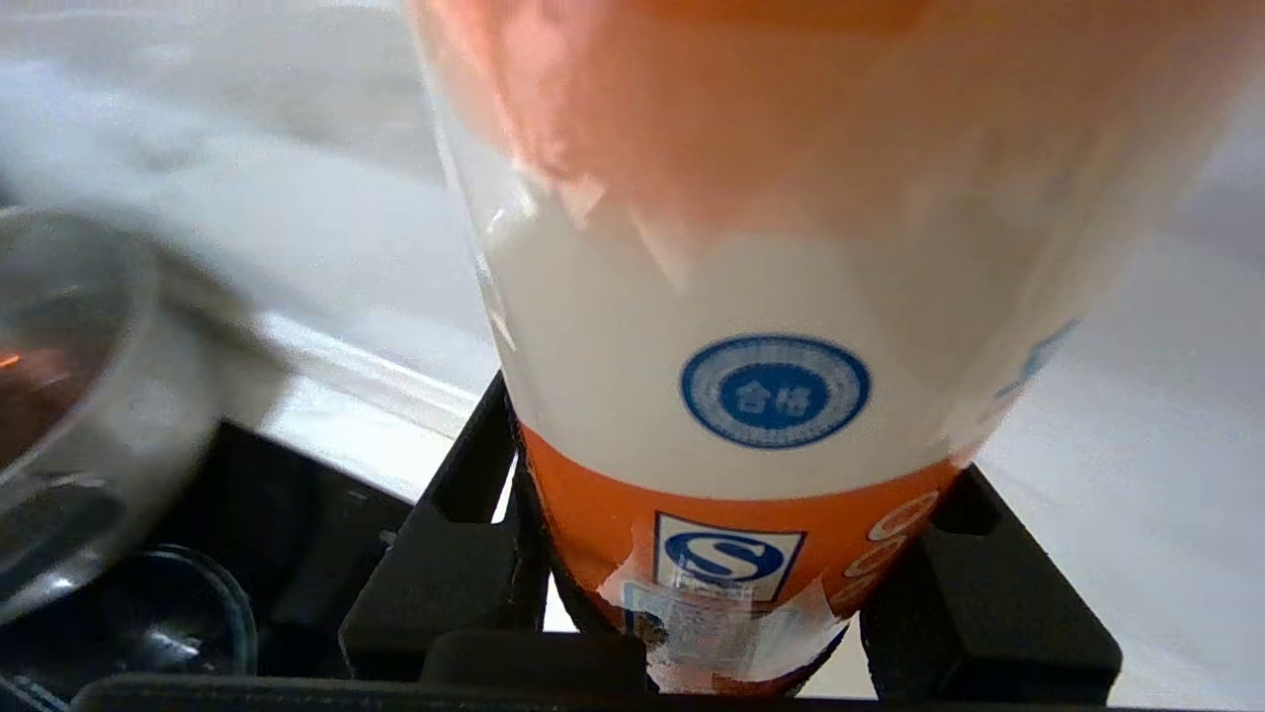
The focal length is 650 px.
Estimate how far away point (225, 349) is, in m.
0.49
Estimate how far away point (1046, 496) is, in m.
0.28
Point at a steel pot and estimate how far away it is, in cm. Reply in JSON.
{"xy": [107, 397], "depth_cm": 33.6}
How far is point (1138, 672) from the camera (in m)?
0.33
